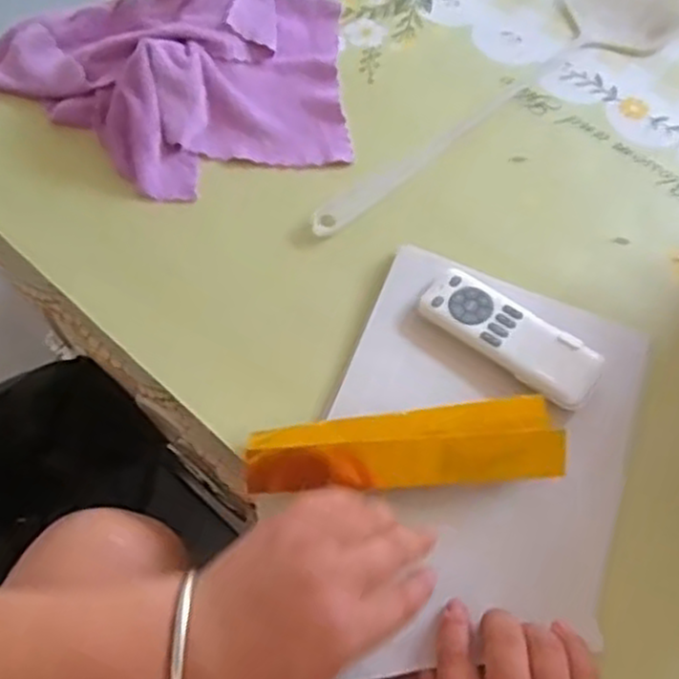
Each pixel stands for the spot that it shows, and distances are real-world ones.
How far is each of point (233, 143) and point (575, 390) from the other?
33.1 centimetres

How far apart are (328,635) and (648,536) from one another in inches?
9.79

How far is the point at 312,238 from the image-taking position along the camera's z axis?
1.887ft

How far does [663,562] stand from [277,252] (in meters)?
0.33

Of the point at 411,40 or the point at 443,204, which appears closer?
the point at 443,204

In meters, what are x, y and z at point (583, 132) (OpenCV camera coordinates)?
(0.206, -0.175, 0.650)

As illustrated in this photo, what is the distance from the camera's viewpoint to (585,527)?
462 mm

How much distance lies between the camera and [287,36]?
0.67 metres

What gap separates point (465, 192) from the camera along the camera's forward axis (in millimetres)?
609

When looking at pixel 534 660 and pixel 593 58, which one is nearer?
pixel 534 660

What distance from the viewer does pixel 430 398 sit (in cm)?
50.4

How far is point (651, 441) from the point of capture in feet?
1.65

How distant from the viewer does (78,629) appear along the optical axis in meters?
0.36

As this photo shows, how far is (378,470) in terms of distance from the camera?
461mm

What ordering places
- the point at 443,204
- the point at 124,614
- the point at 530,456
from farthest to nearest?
the point at 443,204 → the point at 530,456 → the point at 124,614

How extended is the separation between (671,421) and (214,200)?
0.37 metres

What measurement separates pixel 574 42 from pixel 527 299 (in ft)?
0.98

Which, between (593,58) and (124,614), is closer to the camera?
(124,614)

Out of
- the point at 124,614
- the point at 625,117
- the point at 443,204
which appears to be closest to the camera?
the point at 124,614

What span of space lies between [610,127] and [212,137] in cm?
33.5

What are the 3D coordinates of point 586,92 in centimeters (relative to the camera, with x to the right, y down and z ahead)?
(21.6, -21.7, 67.3)

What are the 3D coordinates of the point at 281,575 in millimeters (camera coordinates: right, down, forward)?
(-27, 111, 360)

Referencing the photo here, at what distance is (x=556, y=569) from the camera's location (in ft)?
1.48
